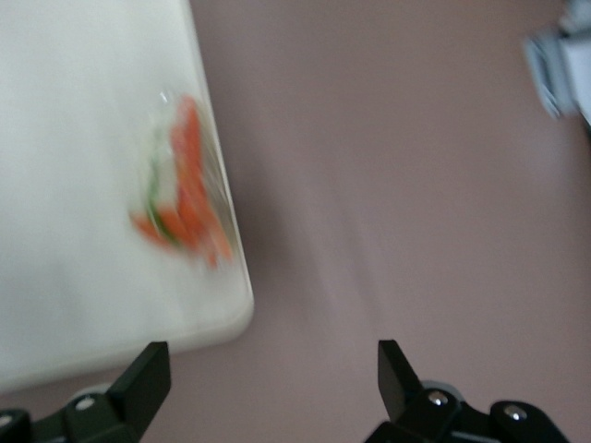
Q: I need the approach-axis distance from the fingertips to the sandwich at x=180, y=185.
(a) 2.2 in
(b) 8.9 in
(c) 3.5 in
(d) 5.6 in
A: d
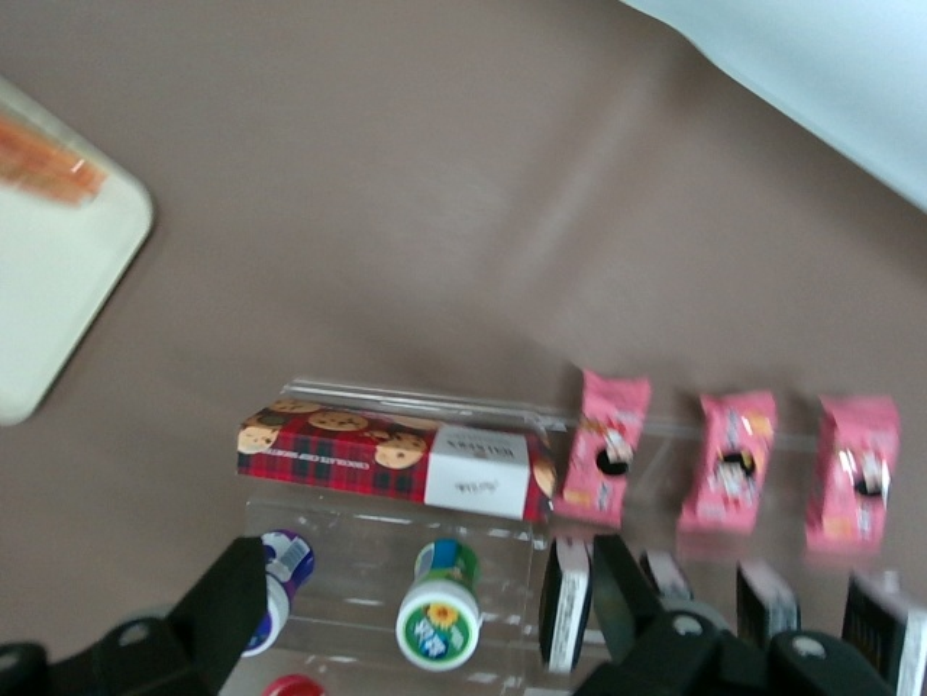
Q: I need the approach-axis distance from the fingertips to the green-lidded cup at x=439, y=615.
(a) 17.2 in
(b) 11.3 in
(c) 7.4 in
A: c
